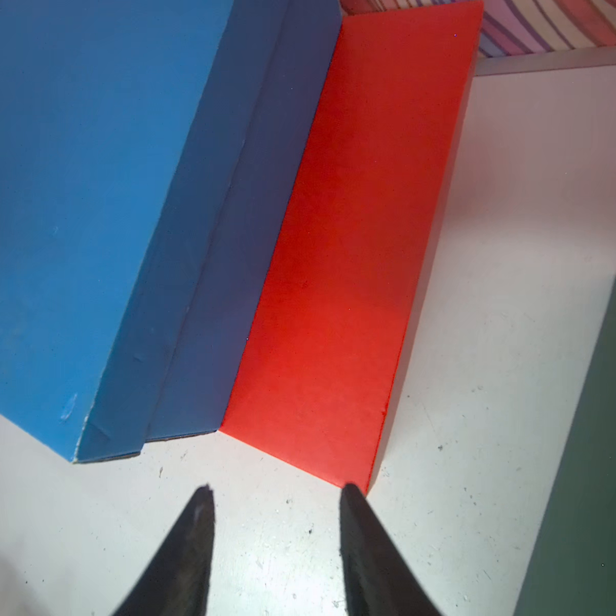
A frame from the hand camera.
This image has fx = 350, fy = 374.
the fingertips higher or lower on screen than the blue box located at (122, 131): lower
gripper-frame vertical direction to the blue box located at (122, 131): up
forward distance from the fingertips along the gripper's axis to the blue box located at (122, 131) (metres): 0.14
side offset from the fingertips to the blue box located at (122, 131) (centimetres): left: 9
